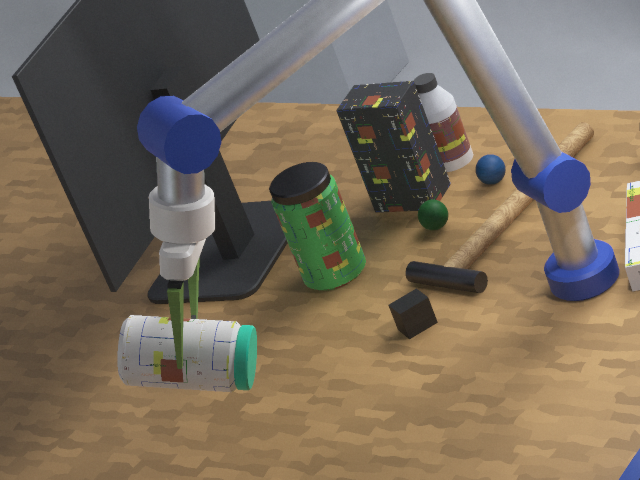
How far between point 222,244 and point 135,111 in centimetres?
24.7

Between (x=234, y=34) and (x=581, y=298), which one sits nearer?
(x=581, y=298)

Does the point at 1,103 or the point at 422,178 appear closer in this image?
the point at 422,178

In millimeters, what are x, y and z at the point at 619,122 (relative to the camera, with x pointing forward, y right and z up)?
(3108, 397, 156)

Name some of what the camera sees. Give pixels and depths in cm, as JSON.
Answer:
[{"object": "hammer", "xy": [486, 234], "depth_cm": 294.5}, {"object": "block", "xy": [413, 313], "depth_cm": 283.4}]

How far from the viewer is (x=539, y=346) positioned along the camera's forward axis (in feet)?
8.995

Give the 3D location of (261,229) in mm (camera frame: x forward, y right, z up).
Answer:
(3168, -79, 14)

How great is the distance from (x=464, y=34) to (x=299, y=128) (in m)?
0.823

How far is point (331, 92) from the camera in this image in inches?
198.02

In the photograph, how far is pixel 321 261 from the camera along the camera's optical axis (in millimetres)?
2969

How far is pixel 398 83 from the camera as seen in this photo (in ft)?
9.993

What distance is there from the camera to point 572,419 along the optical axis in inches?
102.51

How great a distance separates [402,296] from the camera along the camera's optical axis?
9.372 feet

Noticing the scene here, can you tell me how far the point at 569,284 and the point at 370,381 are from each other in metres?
0.263

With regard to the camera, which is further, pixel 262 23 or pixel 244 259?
pixel 262 23

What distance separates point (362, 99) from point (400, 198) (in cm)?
14.6

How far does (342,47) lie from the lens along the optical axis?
4.968 m

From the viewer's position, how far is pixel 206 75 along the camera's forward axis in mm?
3129
